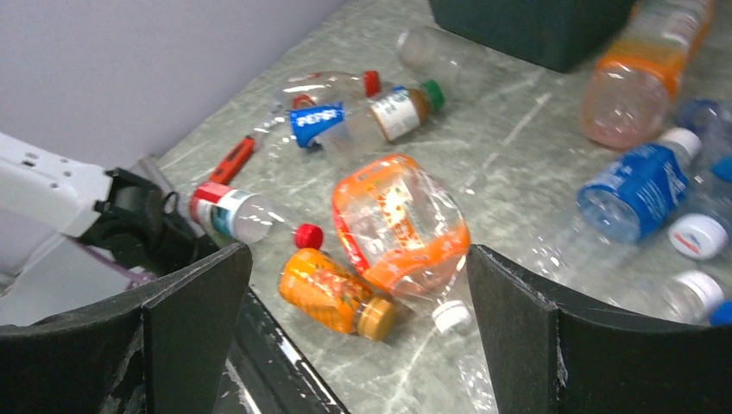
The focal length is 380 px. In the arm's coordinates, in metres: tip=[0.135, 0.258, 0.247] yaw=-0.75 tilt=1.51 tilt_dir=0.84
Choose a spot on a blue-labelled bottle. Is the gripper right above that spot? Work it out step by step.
Blue-labelled bottle: pixel (628, 198)
Where the gripper would land: (457, 376)
Error right in the picture ≈ 0.165 m
Error up in the picture ≈ 0.112 m
Picture right, in the arm's axes = (cos(yaw), sin(yaw)) = (cos(-0.75), sin(-0.75)) = (0.732, -0.682)
Picture up, in the arm's axes = (-sin(yaw), cos(yaw)) = (0.682, 0.732)
Move = error right × picture right + error up × picture up = 0.165 × (0.732, -0.682) + 0.112 × (0.682, 0.732) = (0.197, -0.031) m
New position = tip + move = (0.135, 0.258) + (0.197, -0.031) = (0.332, 0.227) m
Length of the move = √(0.197² + (-0.031)²) = 0.199 m
Lined up (within 0.02 m)? 0.199 ≥ 0.02, so no
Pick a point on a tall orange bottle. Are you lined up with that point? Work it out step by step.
Tall orange bottle: pixel (634, 86)
Where the gripper would land: (457, 376)
Error right in the picture ≈ 0.199 m
Error up in the picture ≈ 0.207 m
Picture right, in the arm's axes = (cos(yaw), sin(yaw)) = (cos(-0.75), sin(-0.75)) = (0.732, -0.682)
Picture up, in the arm's axes = (-sin(yaw), cos(yaw)) = (0.682, 0.732)
Move = error right × picture right + error up × picture up = 0.199 × (0.732, -0.682) + 0.207 × (0.682, 0.732) = (0.287, 0.016) m
New position = tip + move = (0.135, 0.258) + (0.287, 0.016) = (0.422, 0.274) m
Length of the move = √(0.287² + 0.016²) = 0.287 m
Lined up (within 0.02 m)? 0.287 ≥ 0.02, so no
